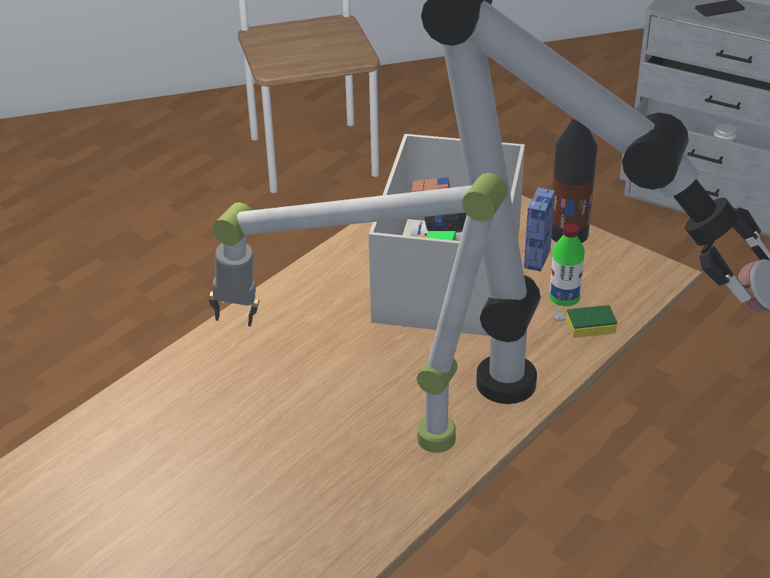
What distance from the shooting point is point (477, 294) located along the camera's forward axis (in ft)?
8.165

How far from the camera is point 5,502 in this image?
2211mm

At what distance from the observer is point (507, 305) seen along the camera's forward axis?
7.391ft

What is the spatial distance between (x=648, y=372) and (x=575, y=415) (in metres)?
0.300

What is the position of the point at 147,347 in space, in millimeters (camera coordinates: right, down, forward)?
(-732, 180, 3922)

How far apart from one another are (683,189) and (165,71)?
345.5 centimetres

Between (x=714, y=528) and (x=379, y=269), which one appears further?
(x=714, y=528)

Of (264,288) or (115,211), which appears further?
(115,211)

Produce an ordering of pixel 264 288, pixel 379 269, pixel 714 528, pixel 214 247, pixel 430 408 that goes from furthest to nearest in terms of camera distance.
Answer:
pixel 214 247 → pixel 714 528 → pixel 264 288 → pixel 379 269 → pixel 430 408

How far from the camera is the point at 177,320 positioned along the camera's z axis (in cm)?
402.2

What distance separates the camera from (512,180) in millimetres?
2754

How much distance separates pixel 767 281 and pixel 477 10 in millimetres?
646

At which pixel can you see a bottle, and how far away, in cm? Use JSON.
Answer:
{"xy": [567, 268], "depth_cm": 255.8}

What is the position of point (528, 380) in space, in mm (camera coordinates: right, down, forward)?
(269, 172, 2388)

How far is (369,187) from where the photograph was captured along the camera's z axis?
181.69 inches

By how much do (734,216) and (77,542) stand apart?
1.208m

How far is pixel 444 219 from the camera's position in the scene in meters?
2.672

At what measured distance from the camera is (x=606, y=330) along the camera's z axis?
2536 millimetres
